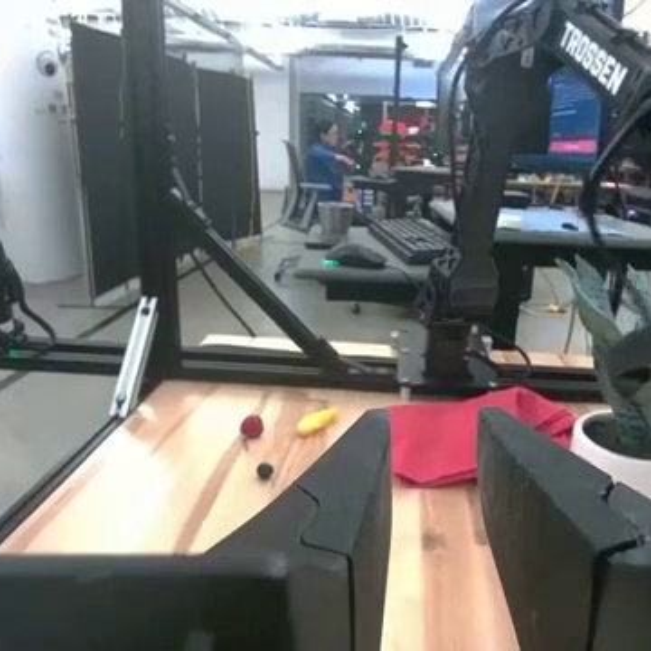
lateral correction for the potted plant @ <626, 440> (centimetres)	right by 20.0
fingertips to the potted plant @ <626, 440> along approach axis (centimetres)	33.8
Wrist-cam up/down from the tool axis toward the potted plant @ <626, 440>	down
